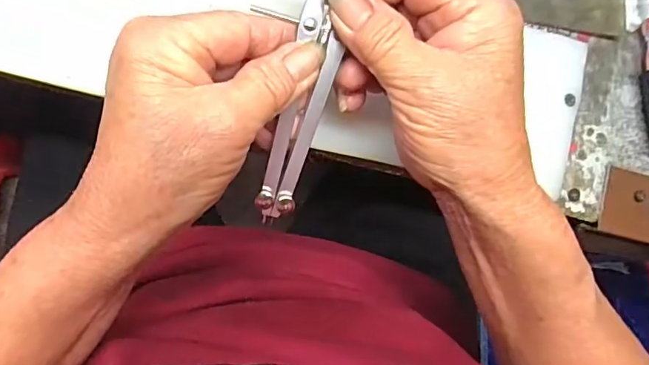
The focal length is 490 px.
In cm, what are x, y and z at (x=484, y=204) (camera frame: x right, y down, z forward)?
(6.1, 0.8, 19.3)

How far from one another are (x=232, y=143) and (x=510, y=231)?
11.4 cm

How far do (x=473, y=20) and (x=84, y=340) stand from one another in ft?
0.625

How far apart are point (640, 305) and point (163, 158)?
3.877 ft

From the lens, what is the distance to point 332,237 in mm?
447

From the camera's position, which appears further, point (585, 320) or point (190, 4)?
point (190, 4)

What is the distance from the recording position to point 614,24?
0.959ft

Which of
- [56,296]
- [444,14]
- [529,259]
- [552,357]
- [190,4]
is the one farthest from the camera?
[190,4]

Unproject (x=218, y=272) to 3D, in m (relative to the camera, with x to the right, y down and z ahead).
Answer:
(-0.067, 0.056, 0.308)

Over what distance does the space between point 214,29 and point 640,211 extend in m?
0.264

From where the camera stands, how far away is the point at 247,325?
0.232 metres

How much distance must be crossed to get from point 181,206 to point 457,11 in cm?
12.1

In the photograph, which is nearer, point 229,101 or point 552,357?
point 229,101

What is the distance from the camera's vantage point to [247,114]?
16.7 centimetres

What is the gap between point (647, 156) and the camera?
0.300 meters

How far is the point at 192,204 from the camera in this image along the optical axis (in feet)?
0.542

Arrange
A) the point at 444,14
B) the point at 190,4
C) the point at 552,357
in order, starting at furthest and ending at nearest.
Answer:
the point at 190,4, the point at 552,357, the point at 444,14

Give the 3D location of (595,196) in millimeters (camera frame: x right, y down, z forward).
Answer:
(154, 8, 292)

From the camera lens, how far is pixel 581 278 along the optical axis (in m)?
0.212

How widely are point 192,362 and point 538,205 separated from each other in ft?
0.488

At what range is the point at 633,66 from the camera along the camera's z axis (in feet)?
0.983

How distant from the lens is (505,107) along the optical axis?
0.586ft

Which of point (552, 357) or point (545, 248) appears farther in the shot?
point (552, 357)
